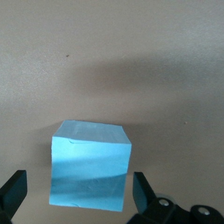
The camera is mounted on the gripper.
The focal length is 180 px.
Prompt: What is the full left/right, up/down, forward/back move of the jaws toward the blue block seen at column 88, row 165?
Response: 0.008 m to the right, then 0.028 m up, then 0.032 m back

